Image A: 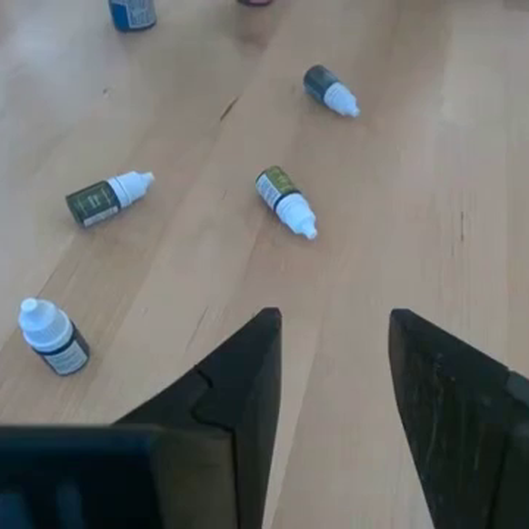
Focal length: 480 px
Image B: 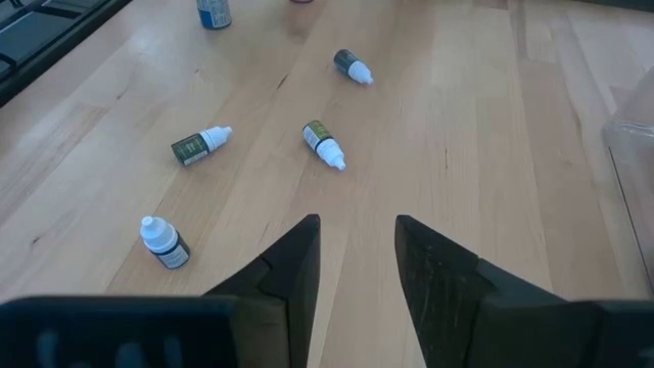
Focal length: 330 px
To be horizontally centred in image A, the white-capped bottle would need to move right.
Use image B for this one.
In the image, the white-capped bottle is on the left.
